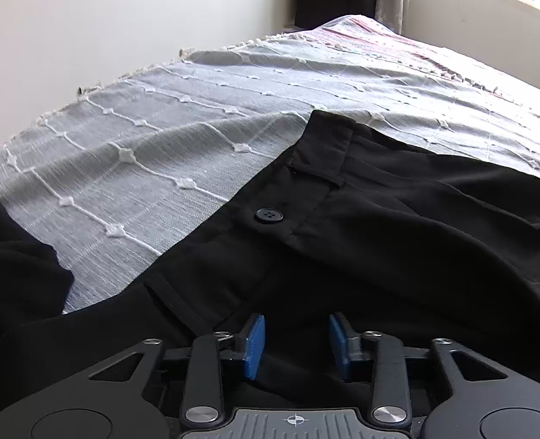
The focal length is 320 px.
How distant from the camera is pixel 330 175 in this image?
227 millimetres

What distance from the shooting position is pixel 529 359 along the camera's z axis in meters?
0.116

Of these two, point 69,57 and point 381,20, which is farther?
point 381,20

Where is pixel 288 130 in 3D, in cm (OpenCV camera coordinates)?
(1.7, -8.8, 30.9)

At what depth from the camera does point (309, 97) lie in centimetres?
39.2

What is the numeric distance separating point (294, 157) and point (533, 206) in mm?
230

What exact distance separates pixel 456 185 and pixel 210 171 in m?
0.206

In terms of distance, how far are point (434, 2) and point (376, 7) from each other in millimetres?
441

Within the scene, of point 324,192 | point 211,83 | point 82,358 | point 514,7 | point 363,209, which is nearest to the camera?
point 82,358

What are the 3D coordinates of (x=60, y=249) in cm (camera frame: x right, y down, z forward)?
(-14.7, 1.8, 18.9)

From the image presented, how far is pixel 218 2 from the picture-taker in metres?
1.235

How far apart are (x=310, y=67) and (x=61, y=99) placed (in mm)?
835

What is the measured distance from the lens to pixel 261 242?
0.182 meters

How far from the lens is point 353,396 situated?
115mm

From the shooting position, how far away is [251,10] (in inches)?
56.50

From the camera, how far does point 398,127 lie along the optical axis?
0.337 meters

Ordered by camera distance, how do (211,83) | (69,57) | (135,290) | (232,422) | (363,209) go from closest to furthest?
(232,422)
(135,290)
(363,209)
(211,83)
(69,57)

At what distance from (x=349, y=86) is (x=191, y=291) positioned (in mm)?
421

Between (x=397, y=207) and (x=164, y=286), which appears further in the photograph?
(x=397, y=207)

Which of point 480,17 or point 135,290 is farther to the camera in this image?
point 480,17

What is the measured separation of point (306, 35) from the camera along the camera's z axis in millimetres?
785

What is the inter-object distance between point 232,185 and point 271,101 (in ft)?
0.562

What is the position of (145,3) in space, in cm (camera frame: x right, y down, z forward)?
(-48.6, -81.7, 94.3)
